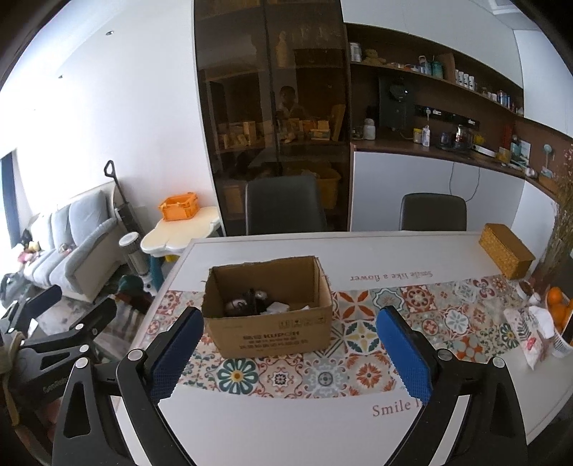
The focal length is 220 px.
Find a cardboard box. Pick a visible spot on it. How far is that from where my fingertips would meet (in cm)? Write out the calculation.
Where the fingertips would meet: at (291, 307), depth ≈ 12.9 cm
Cardboard box: at (295, 282), depth ≈ 50.6 cm
Ahead = object depth - fingertip depth = 50.6 - 12.9 = 37.7 cm
Right of the fingertips ≈ 1.2 cm
Down from the fingertips ≈ 4.5 cm
Straight-line distance = √(ahead² + right² + down²) = √(37.7² + 1.2² + 4.5²) = 38.0 cm
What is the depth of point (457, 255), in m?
0.65
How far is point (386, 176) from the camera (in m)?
1.10
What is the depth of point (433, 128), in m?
1.21
